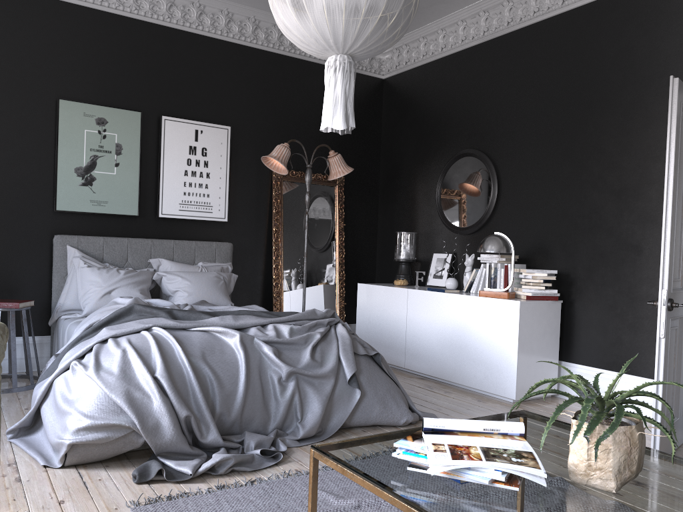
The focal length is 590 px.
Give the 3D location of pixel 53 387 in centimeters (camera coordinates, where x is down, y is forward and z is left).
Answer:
(72, 357, 174)

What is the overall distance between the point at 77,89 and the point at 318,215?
9.56 ft

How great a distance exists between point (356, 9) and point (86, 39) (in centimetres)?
406

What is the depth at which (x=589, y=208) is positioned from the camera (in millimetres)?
5175

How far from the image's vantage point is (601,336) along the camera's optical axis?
5061 millimetres

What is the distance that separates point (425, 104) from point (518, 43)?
142 centimetres

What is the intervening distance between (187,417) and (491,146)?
168 inches

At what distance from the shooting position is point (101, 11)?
5.82 m

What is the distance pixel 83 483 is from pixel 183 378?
776 mm

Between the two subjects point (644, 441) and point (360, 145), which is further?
point (360, 145)

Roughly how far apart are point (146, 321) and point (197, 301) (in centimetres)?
164

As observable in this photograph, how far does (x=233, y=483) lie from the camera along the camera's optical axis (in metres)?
3.07

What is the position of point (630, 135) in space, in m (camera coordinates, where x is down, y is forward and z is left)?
(-1.10, 4.87, -2.38)

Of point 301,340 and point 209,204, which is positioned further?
point 209,204

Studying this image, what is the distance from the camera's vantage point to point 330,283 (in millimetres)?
7234

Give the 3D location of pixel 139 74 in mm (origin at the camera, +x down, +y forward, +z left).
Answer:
(-1977, 6039, 2060)

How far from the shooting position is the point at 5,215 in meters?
5.44

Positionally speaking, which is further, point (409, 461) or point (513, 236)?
point (513, 236)

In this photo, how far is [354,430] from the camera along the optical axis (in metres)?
4.11

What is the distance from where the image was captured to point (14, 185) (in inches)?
215

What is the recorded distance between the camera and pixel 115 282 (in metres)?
5.31

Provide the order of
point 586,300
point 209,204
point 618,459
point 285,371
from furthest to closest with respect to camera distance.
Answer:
point 209,204
point 586,300
point 285,371
point 618,459

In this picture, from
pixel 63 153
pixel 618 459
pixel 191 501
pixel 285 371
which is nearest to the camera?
pixel 618 459
